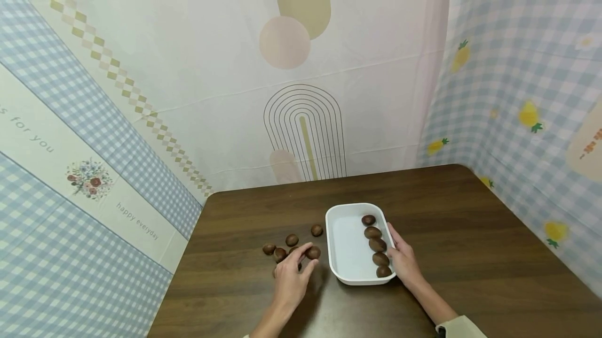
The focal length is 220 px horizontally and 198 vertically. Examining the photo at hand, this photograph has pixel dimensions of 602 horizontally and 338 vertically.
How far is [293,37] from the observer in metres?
0.536

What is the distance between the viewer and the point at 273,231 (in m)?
0.734

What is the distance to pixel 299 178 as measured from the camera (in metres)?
0.888

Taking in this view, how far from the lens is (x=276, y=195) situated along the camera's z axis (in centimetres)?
86.4

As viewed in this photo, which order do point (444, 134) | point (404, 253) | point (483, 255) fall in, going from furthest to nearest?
point (444, 134) → point (483, 255) → point (404, 253)

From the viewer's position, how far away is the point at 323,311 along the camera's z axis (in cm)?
53.1

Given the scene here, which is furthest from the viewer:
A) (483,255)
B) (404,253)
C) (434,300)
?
(483,255)

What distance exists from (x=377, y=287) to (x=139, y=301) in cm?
57.2

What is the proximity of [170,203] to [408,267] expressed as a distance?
67.9cm

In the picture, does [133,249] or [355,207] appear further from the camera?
[355,207]

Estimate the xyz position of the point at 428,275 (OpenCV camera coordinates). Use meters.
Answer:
(0.320, 0.291, 0.557)

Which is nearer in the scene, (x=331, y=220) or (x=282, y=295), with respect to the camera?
(x=282, y=295)

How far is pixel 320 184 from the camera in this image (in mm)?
878

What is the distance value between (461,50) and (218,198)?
0.929 m

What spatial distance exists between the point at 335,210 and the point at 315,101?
369mm

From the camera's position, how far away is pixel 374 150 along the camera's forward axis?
0.784 m

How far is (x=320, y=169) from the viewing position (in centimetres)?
85.0

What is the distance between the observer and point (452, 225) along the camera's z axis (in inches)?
25.51

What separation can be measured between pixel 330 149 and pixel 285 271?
46.6 cm

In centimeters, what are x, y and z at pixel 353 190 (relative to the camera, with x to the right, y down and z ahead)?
(19.9, 8.8, 82.6)

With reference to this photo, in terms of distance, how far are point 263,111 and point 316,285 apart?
0.557m

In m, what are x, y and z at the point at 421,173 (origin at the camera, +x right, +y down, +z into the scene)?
(0.456, 0.016, 0.838)

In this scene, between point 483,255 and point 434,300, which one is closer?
point 434,300
